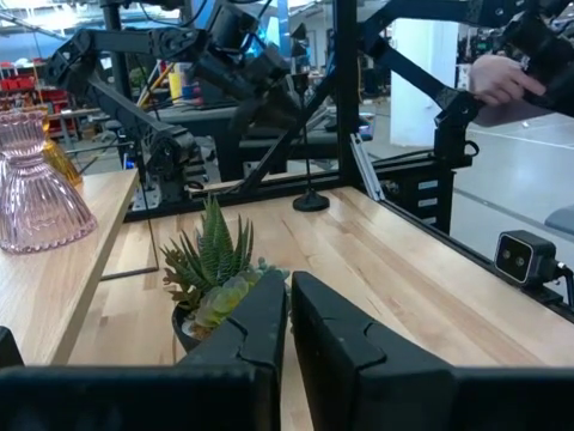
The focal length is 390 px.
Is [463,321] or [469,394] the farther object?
[463,321]

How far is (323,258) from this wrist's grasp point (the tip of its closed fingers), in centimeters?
43.6

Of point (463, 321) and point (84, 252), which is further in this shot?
point (463, 321)

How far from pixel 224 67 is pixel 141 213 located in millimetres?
318

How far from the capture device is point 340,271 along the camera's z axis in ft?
1.652

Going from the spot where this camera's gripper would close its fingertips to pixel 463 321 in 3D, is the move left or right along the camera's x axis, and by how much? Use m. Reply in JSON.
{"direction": "right", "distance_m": 0.173}

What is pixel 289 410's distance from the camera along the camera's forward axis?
289mm

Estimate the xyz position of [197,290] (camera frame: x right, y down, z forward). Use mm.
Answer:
(-78, 65, 332)

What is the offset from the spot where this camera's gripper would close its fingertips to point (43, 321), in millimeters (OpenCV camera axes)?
(-118, 31, 66)

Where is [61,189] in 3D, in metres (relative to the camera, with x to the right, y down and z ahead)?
(-0.169, -0.019, 0.276)

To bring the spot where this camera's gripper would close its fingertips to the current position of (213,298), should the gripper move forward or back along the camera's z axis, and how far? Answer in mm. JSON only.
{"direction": "forward", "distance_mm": 193}

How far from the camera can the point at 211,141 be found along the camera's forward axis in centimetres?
100.4

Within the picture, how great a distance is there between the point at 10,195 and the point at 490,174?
10.304ft

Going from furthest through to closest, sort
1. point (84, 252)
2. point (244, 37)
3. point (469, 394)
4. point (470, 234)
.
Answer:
point (470, 234) > point (244, 37) > point (84, 252) > point (469, 394)

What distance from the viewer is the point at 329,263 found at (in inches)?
20.70

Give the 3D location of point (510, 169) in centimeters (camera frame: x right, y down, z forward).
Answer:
(162.2, -33.6, 298.6)

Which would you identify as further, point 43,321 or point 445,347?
point 445,347

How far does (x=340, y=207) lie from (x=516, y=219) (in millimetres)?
1911

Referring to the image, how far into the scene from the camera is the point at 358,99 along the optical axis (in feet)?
2.499

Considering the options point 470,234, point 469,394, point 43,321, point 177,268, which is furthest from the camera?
point 470,234

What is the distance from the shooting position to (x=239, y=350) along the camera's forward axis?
0.204ft

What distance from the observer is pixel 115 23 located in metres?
0.652

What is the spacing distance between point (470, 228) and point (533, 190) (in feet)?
2.350

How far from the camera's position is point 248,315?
3.00 inches

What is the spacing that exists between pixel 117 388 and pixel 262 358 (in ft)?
0.095

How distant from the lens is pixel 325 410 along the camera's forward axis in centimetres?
7.5

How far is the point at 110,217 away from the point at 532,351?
0.382 meters
